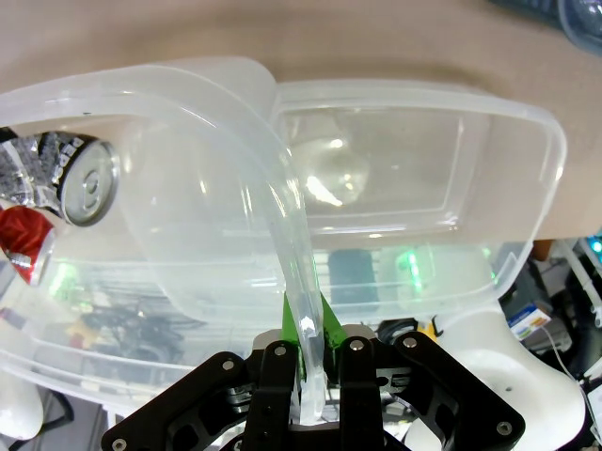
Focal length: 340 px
Checking the surface at (x=551, y=250) against the surface at (x=344, y=42), the one with less depth is the surface at (x=344, y=42).
Checking the surface at (x=533, y=331) against the surface at (x=367, y=159), the one with less depth is the surface at (x=367, y=159).
Checking the surface at (x=556, y=194) against the surface at (x=505, y=50), the one with less depth is the surface at (x=505, y=50).
The surface at (x=424, y=192) appears at a camera distance of 13.2 in.
